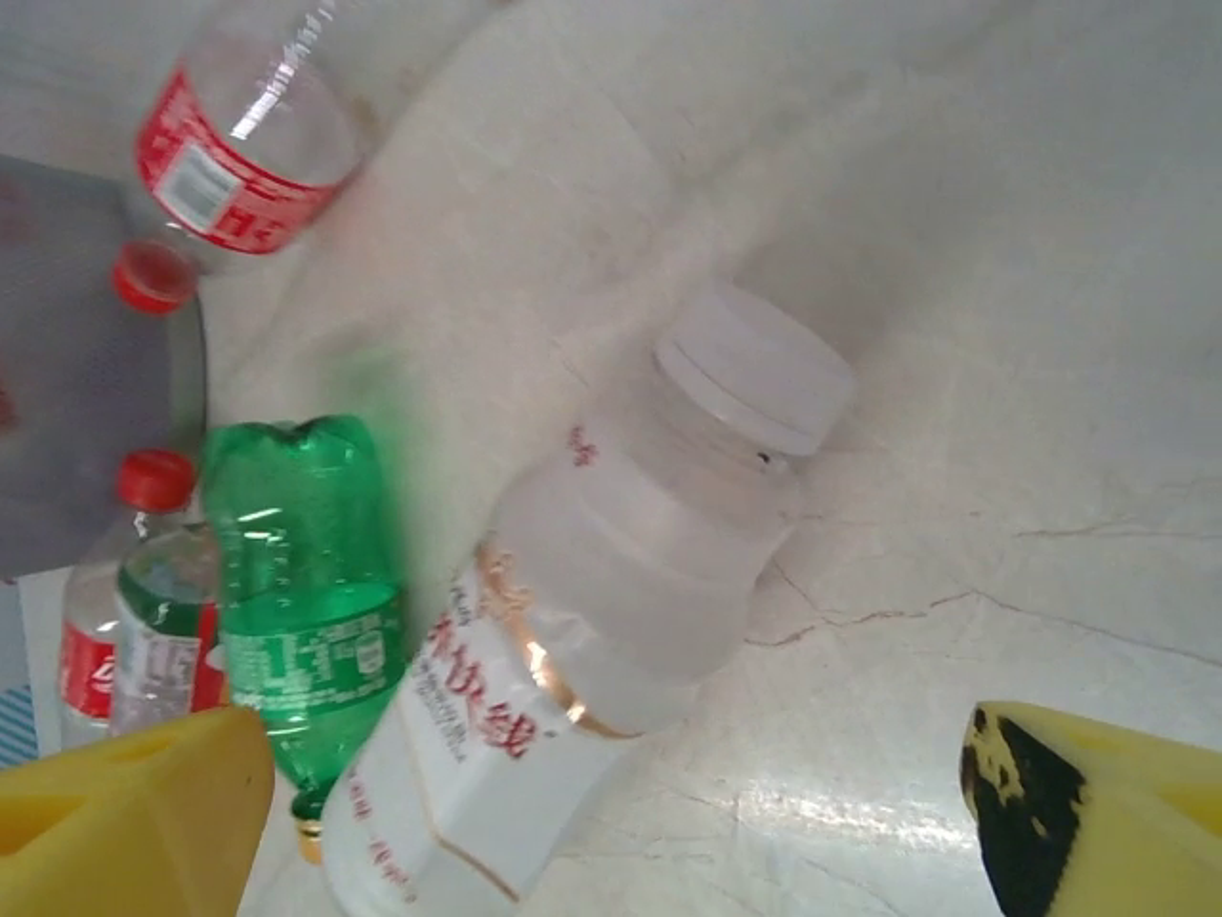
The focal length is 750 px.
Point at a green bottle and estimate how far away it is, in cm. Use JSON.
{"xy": [298, 507], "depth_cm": 24.9}
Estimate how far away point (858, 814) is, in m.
0.185
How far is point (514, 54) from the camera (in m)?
0.236
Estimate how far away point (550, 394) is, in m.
0.237
